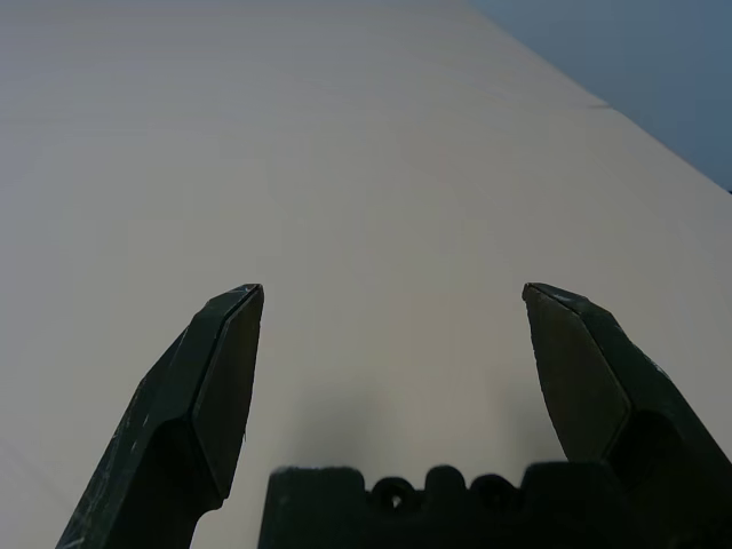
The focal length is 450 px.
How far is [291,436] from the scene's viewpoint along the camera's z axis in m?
0.159

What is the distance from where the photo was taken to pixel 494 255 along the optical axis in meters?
0.244

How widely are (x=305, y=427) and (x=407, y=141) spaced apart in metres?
0.266

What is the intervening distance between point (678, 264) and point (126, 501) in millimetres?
272

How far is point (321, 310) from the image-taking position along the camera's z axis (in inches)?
8.25

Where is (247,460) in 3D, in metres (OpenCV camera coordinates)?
(-0.038, 0.064, 0.153)

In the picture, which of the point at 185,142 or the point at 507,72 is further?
the point at 507,72

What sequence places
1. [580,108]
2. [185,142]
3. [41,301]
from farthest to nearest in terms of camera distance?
[580,108] > [185,142] > [41,301]

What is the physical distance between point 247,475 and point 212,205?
183mm

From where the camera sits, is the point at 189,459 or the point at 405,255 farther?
the point at 405,255

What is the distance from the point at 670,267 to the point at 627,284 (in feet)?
0.110

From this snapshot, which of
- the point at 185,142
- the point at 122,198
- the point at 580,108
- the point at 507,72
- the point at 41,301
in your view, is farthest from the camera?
the point at 507,72

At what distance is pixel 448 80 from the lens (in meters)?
0.496

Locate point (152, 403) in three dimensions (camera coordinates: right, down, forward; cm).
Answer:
(-3.6, 2.2, 7.7)

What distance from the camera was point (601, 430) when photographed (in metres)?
0.084

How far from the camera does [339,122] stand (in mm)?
397

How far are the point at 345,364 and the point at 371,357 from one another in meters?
0.011

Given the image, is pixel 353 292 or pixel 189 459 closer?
pixel 189 459

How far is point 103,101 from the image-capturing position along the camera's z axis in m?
0.443

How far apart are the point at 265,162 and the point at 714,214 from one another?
30.0 centimetres

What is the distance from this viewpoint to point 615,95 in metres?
0.653

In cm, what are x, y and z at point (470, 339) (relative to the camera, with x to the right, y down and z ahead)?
(4.8, 2.9, 19.5)

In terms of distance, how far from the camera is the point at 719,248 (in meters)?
0.251
